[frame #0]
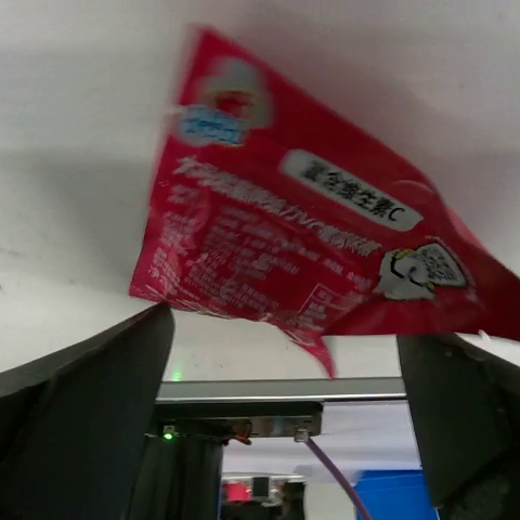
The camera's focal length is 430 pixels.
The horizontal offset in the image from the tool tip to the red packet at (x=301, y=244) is 0.6 cm right.
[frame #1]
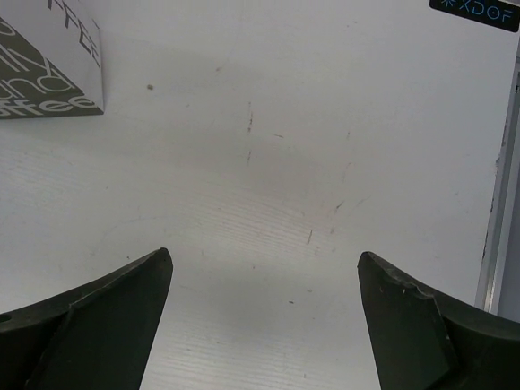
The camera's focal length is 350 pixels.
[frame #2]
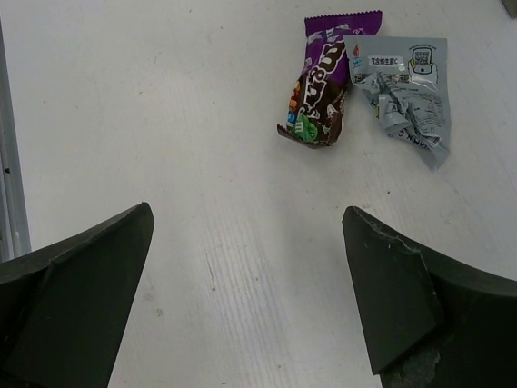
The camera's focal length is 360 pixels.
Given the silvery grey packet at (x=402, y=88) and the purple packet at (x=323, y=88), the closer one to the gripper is the purple packet.
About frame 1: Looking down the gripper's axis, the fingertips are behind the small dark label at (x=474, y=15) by 36.0 cm.
